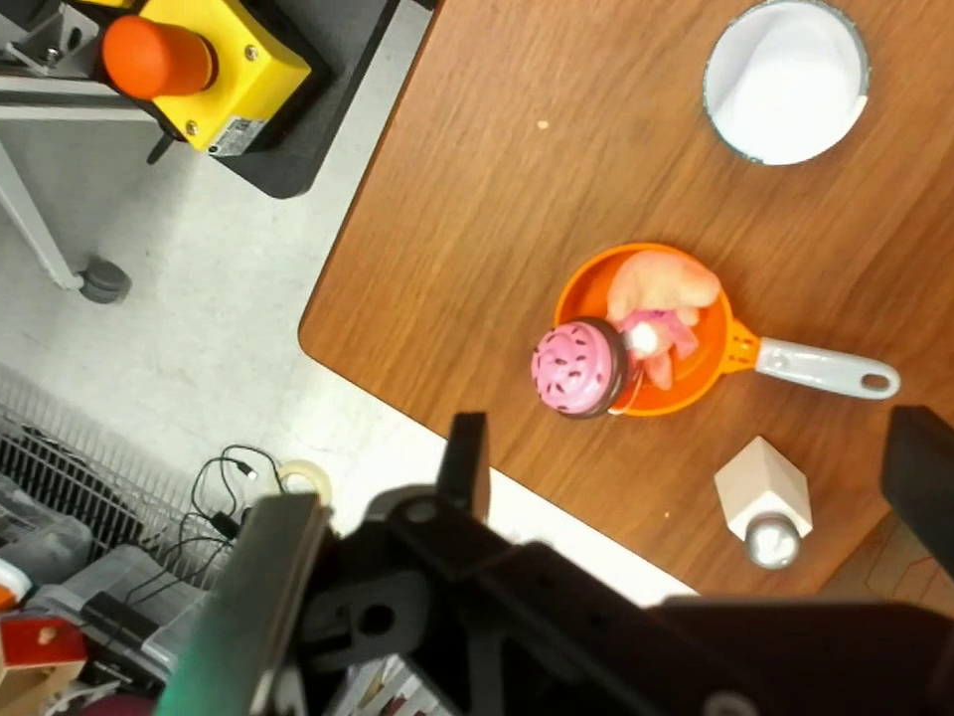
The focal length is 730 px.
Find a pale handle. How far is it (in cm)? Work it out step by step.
Location: (824, 368)
Endpoints: (757, 355), (899, 386)
Size in the image = √((899 − 757)² + (386 − 355)²) = 145 px
Actual size ≈ 6.5 cm
Depth = focal length × actual size / size in the image = 730 × 6.5 / 145 = 32.7 cm
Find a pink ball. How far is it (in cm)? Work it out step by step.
Location: (573, 368)
Endpoints: (579, 320), (579, 417)
Size in the image = 417 − 320 = 97 px
Actual size ≈ 4.5 cm
Depth = focal length × actual size / size in the image = 730 × 4.5 / 97 = 33.9 cm
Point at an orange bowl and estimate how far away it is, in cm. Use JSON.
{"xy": [675, 398], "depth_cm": 37.3}
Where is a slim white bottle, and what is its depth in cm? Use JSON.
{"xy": [764, 487], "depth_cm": 35.0}
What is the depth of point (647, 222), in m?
0.374
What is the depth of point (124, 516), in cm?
138.8
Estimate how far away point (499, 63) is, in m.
0.365
